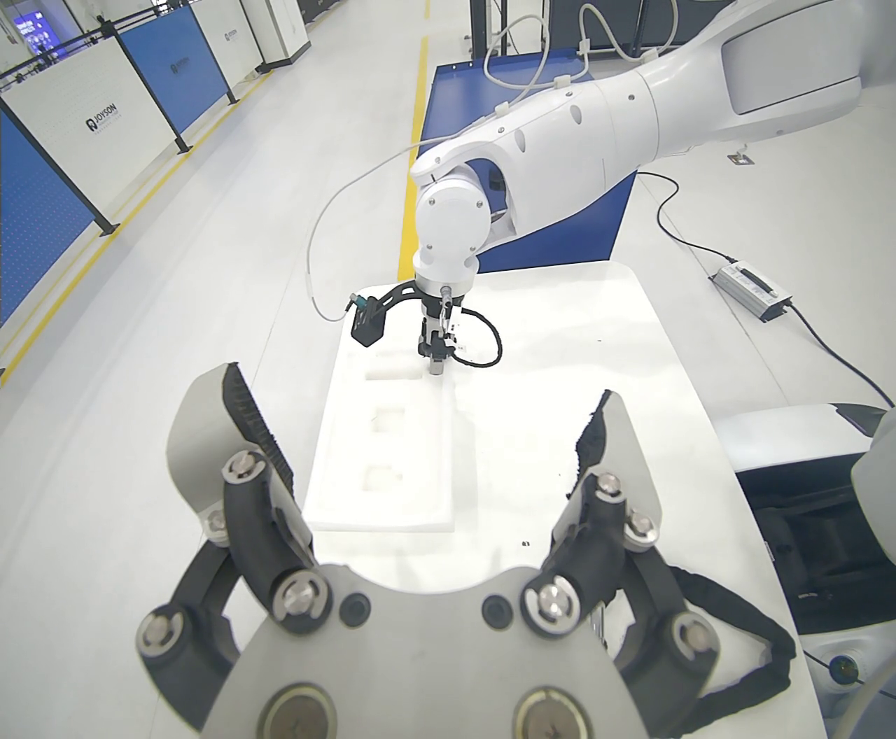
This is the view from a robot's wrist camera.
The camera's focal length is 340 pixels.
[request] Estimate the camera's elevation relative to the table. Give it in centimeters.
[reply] It's 48.0 centimetres up.
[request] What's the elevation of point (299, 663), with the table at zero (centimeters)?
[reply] It's 41.3 centimetres up.
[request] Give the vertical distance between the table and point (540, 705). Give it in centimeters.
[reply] It's 40.9 centimetres up.
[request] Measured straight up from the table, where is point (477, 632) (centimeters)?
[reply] Its height is 40.7 centimetres.
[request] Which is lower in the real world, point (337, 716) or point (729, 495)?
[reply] Point (729, 495) is lower.
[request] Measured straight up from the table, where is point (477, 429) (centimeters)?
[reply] Its height is 0.0 centimetres.
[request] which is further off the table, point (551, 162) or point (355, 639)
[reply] Point (355, 639) is higher.
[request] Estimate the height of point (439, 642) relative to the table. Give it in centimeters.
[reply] It's 40.9 centimetres up.
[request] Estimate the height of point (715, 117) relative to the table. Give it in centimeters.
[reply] It's 36.4 centimetres up.
